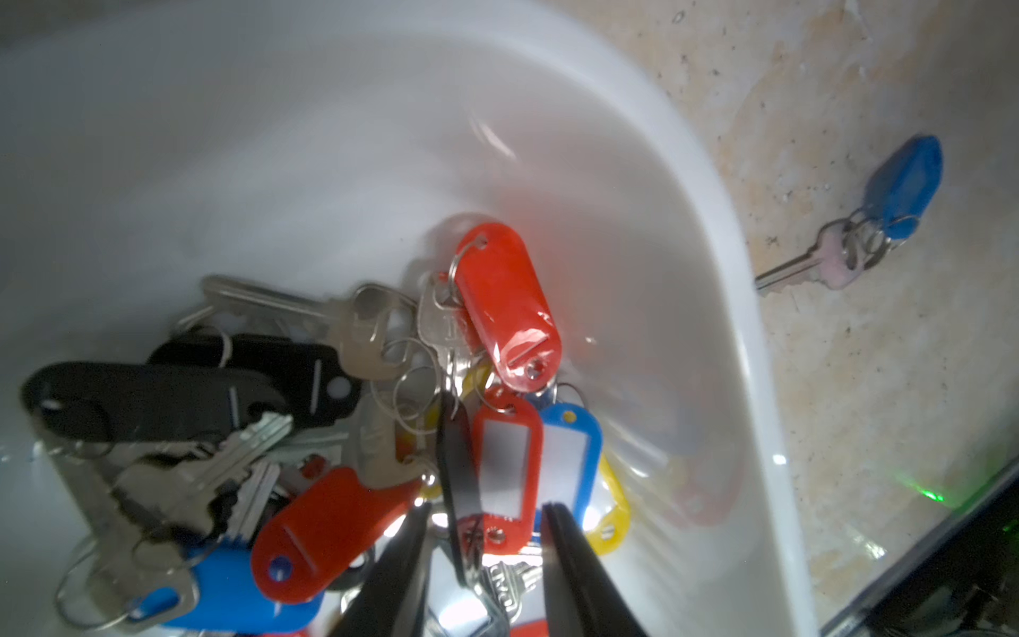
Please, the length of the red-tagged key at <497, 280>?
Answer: It comes to about 0.047 metres.
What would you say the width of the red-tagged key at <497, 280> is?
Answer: The red-tagged key at <497, 280>: about 0.021 metres.
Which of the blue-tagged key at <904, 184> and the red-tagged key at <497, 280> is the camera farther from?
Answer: The more distant is the blue-tagged key.
